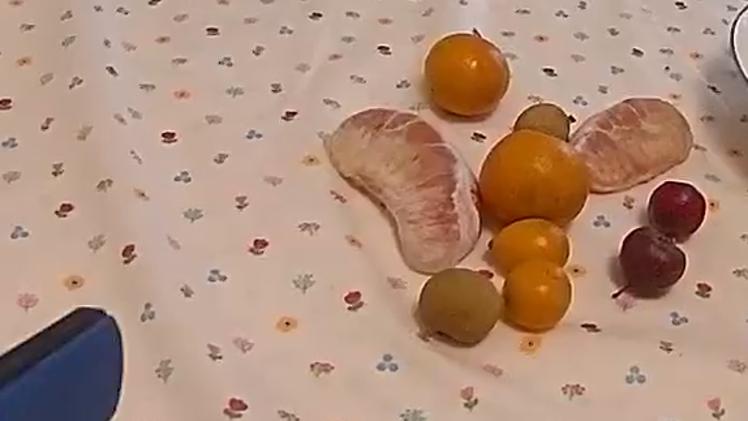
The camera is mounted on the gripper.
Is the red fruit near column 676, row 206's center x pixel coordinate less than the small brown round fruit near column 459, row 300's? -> no
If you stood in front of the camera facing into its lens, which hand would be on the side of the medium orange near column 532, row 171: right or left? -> left
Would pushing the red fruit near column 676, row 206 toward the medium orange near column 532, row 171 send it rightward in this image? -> no
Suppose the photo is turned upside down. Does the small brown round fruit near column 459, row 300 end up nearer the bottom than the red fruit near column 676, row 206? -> no
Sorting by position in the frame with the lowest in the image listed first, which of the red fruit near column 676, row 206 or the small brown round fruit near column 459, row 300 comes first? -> the small brown round fruit
